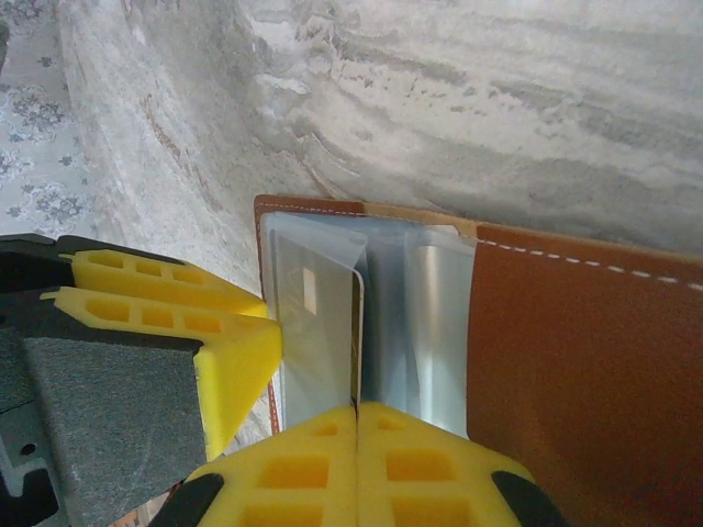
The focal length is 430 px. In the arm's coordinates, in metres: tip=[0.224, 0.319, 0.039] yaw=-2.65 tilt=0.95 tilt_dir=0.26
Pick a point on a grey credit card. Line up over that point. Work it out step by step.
Grey credit card: pixel (319, 307)
Where the gripper would land: (399, 406)
Error right in the image ≈ -0.028 m
Error up in the image ≈ 0.017 m
Image right, in the arm's axes = (cos(yaw), sin(yaw)) = (cos(-2.65), sin(-2.65)) = (-0.882, -0.472)
Image up, in the arm's axes = (-sin(yaw), cos(yaw)) = (0.472, -0.882)
Move = error right * image right + error up * image up = -0.028 * (-0.882, -0.472) + 0.017 * (0.472, -0.882) = (0.033, -0.002) m
Goal = tip + move = (0.224, 0.319) + (0.033, -0.002) = (0.257, 0.317) m
Length of the move = sqrt(0.033^2 + (-0.002)^2) = 0.033 m
Lined up already (within 0.02 m)? 0.033 >= 0.02, so no
